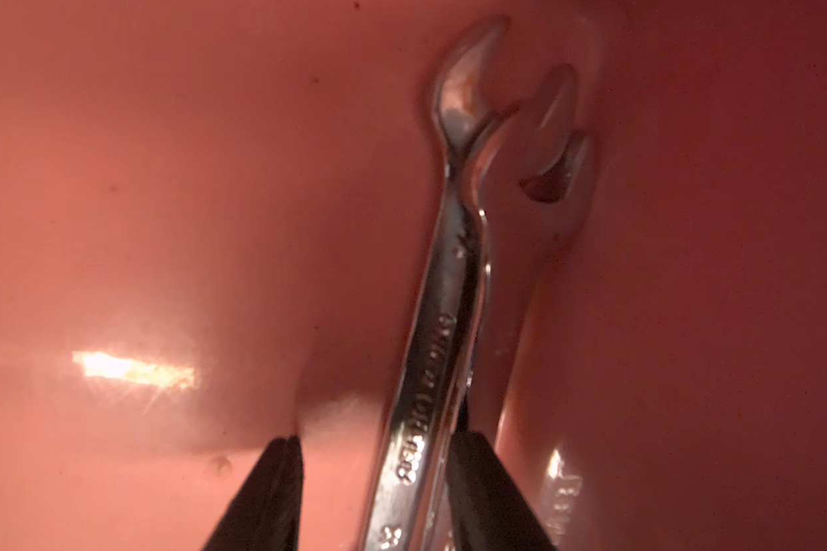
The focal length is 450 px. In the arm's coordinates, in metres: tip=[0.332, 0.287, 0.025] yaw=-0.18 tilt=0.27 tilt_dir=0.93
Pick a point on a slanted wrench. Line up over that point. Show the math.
Slanted wrench: at (517, 160)
Where the gripper would land: (355, 444)
Error right in the image ≈ 0.032 m
Error up in the image ≈ 0.062 m
Image right, in the arm's axes = (cos(yaw), sin(yaw)) = (cos(-0.18), sin(-0.18)) = (0.984, -0.179)
Image up, in the arm's axes = (-sin(yaw), cos(yaw)) = (0.179, 0.984)
Move = error right · image right + error up · image up = 0.032 · (0.984, -0.179) + 0.062 · (0.179, 0.984) = (0.043, 0.055) m
Goal = tip + move = (0.332, 0.287) + (0.043, 0.055) = (0.375, 0.342) m
Length of the move = √(0.043² + 0.055²) = 0.070 m
Lined up before the move (within 0.02 m)? 0.070 ≥ 0.02, so no
